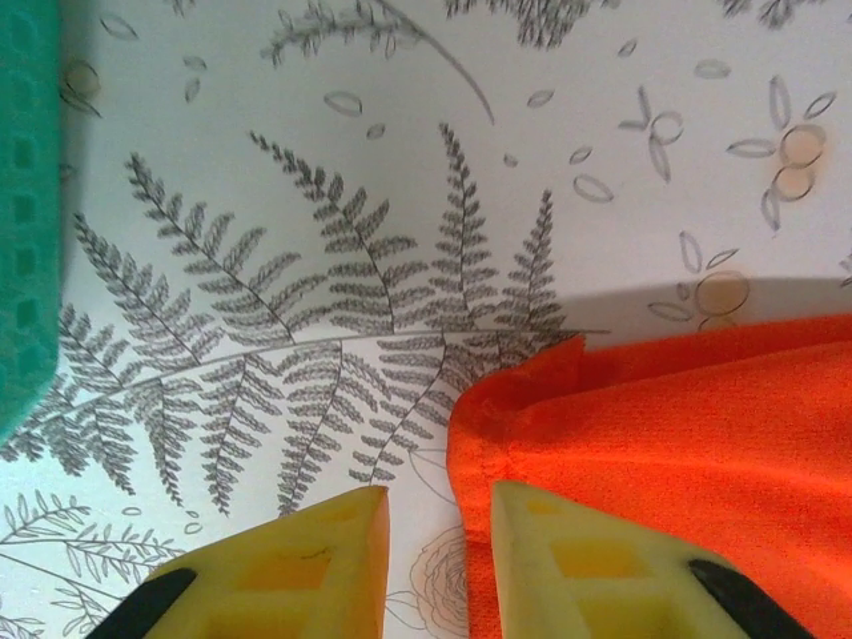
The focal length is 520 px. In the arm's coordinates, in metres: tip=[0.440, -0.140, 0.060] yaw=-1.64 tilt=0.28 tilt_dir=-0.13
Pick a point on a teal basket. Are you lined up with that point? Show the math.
Teal basket: at (31, 229)
Where the gripper would land: (436, 427)
Gap right in the image ≈ -0.084 m
Gap up in the image ≈ 0.051 m
Image right, in the arm's axes = (cos(yaw), sin(yaw)) = (cos(-1.64), sin(-1.64)) = (-0.069, -0.998)
Image up, in the arm's axes = (-sin(yaw), cos(yaw)) = (0.998, -0.069)
Move = gap right · image right + gap up · image up = -0.084 · (-0.069, -0.998) + 0.051 · (0.998, -0.069) = (0.057, 0.080) m
New position = tip + move = (0.440, -0.140) + (0.057, 0.080) = (0.497, -0.060) m
Length of the move = √(0.057² + 0.080²) = 0.098 m
Lined up (within 0.02 m)? 0.098 ≥ 0.02, so no
